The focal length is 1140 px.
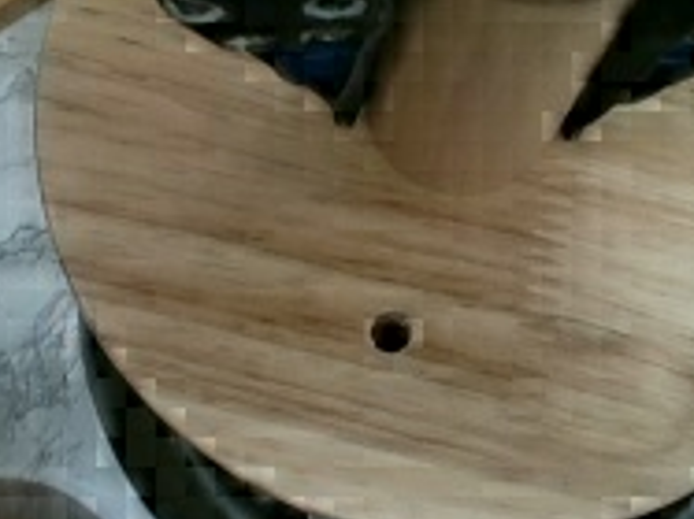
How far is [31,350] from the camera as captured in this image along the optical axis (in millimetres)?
363

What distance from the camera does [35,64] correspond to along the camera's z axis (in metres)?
0.371

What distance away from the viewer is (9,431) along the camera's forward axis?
36.0 centimetres

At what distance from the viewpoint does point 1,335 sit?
36.1 centimetres

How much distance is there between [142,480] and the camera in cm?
24.1

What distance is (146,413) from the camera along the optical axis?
0.779 ft

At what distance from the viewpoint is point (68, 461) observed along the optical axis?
1.189ft
